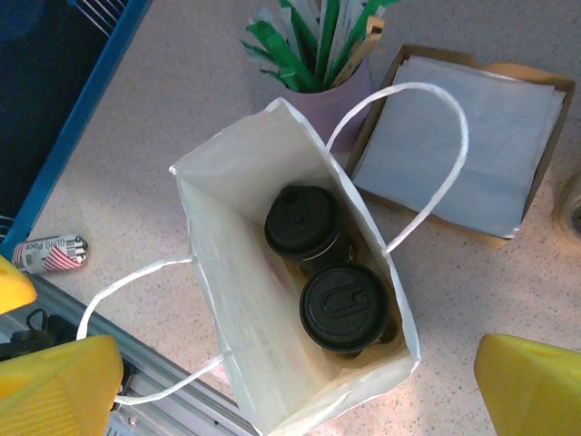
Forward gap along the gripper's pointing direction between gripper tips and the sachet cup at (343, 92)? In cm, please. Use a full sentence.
Measured along the approach axis, the fingertips are short of the sachet cup at (343, 92) by 35.0 cm.
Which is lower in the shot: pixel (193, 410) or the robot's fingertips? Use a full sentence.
Pixel (193, 410) is lower in the shot.
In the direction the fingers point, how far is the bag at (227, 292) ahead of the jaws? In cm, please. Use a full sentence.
Depth-wise, along the approach, the bag at (227, 292) lies in front of the fingers by 16.8 cm.
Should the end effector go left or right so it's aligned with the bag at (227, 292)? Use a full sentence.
To line up with the bag at (227, 292), the gripper must shift left.
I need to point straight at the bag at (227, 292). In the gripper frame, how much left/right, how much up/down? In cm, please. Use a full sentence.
The sideways and vertical offset from the gripper's axis to the bag at (227, 292) is 5.5 cm to the left and 10.9 cm down.
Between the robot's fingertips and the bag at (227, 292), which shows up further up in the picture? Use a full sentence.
The bag at (227, 292) is further up in the picture.
